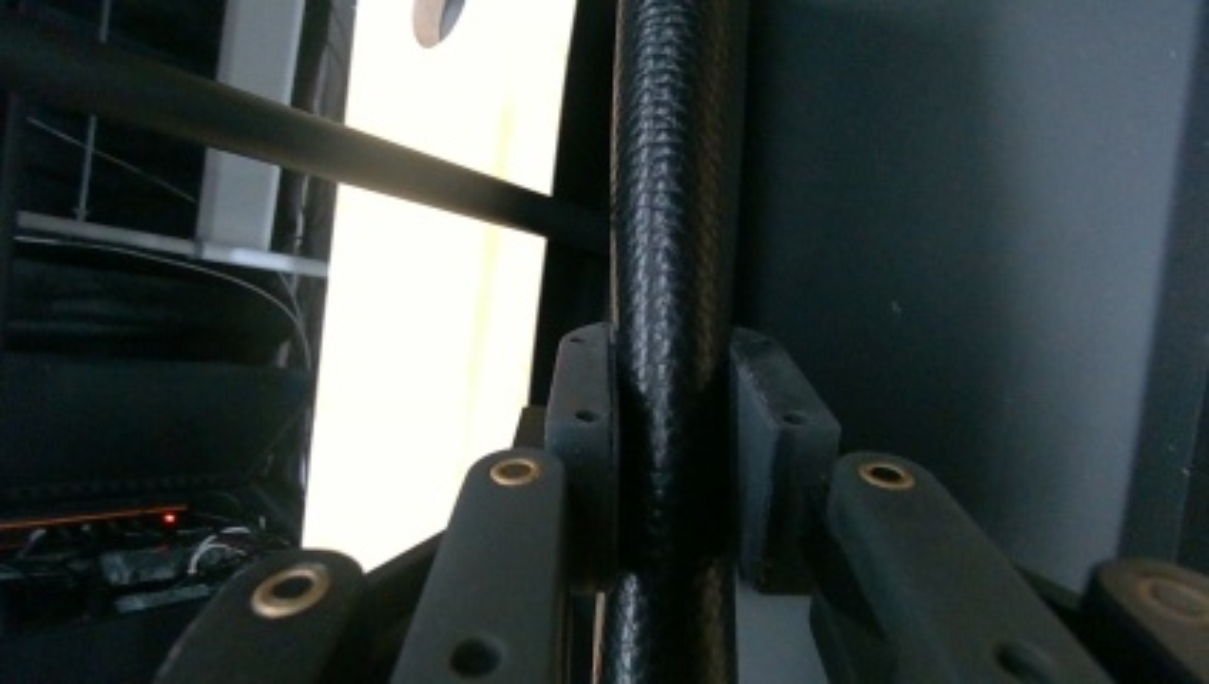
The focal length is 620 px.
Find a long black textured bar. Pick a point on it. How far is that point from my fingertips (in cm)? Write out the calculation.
Where the fingertips would meet: pixel (657, 383), depth ~ 11.4 cm
Long black textured bar: pixel (677, 89), depth ~ 9.6 cm
Forward = object depth - fingertip depth = 9.6 - 11.4 = -1.8 cm
Right of the fingertips ~ 0.2 cm
Down from the fingertips ~ -4.7 cm
Distance = sqrt(forward**2 + right**2 + down**2) = sqrt((-1.8)**2 + 0.2**2 + (-4.7)**2) = 5.0 cm
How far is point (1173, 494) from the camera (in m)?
0.12
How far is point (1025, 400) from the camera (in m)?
0.14
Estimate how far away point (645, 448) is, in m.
0.09
